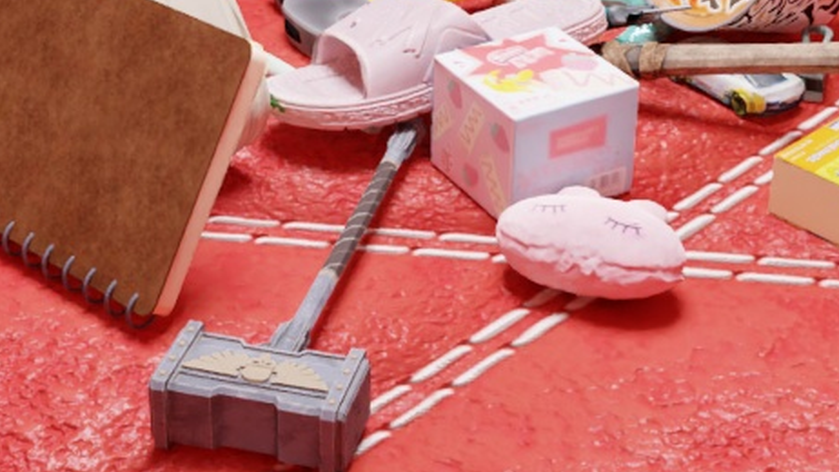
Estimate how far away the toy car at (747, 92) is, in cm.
114.7
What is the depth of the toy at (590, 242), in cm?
94.6
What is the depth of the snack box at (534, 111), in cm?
102.6
